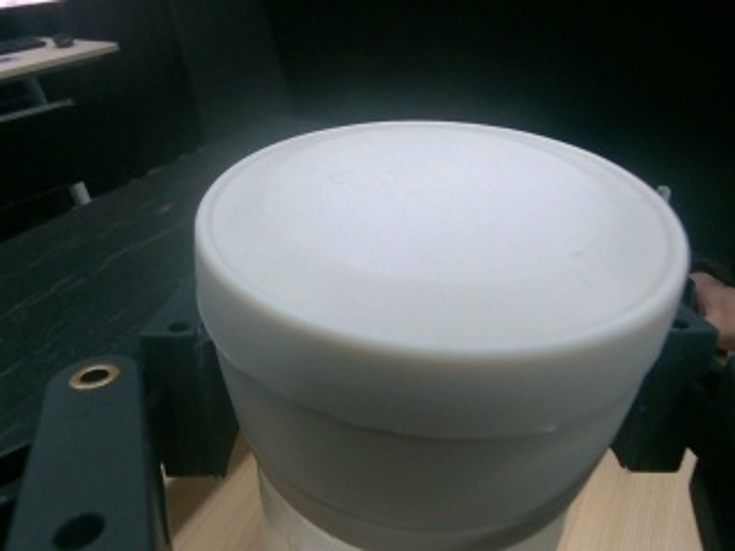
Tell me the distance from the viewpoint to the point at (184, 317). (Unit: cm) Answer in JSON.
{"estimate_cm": 8}
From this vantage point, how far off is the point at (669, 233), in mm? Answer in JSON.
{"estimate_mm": 68}
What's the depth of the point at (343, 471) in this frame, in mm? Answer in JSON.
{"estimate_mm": 63}
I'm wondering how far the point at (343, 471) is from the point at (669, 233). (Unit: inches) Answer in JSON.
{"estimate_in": 2}
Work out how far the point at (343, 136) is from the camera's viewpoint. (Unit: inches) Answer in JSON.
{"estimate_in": 4}
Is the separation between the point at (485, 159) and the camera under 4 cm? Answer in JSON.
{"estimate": false}
